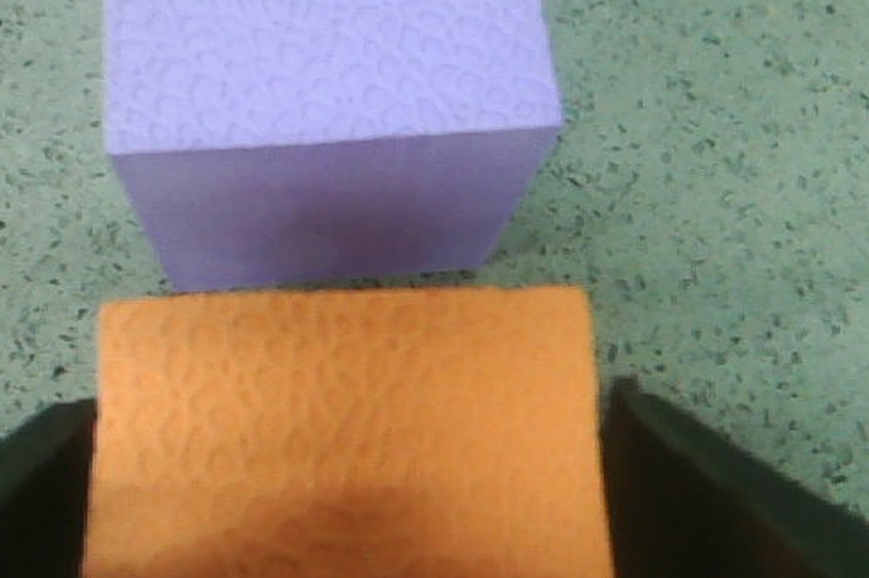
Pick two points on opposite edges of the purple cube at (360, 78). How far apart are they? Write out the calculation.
True span: about 6.0 cm
Opposite edges: (107, 78), (554, 78)
Span in the image = 554 - 107 = 447 px
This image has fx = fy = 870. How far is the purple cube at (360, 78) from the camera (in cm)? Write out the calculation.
Depth = focal length * true span / span in the image = 870 * 6.0 / 447 = 11.7 cm
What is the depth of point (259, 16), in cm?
12.0
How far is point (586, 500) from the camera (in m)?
0.10
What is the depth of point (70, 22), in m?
0.19
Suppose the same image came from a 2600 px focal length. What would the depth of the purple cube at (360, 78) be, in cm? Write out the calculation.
Depth = focal length * true span / span in the image = 2600 * 6.0 / 447 = 34.9 cm
